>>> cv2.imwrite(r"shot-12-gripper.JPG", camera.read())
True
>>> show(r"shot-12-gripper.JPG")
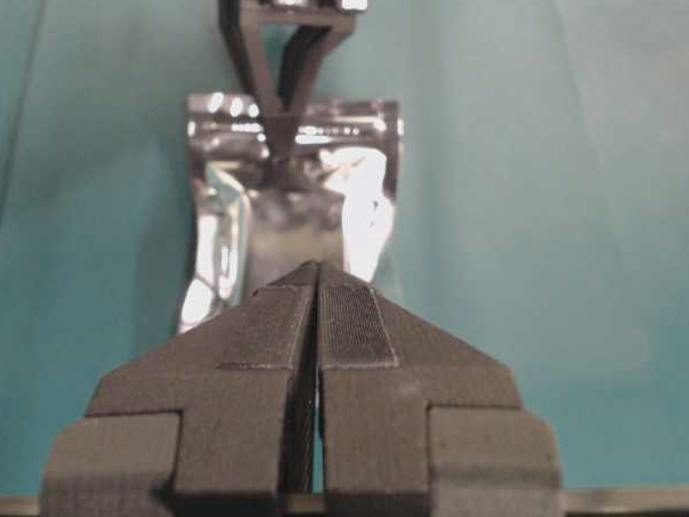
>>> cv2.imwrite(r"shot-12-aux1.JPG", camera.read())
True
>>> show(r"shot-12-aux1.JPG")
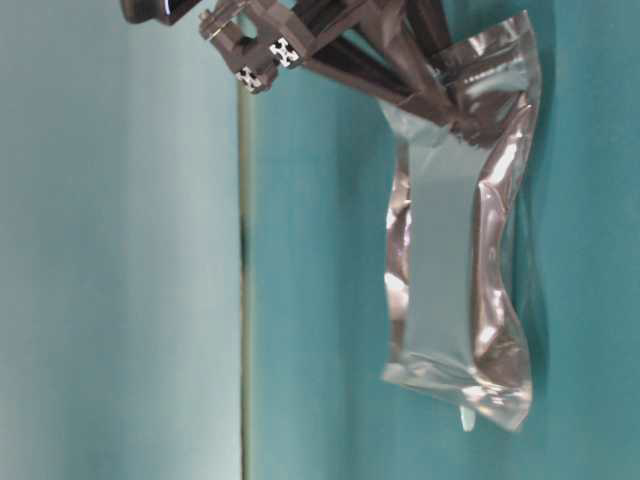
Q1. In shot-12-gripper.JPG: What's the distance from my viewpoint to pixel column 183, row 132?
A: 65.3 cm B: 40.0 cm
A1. B

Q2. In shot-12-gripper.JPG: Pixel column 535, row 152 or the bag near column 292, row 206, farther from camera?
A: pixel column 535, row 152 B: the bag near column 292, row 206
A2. A

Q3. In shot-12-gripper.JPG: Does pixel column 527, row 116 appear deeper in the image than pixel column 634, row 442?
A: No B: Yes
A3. B

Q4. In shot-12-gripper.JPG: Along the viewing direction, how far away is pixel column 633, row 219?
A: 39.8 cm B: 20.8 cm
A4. A

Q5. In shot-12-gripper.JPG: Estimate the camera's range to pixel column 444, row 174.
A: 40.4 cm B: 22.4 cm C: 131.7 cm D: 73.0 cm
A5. A

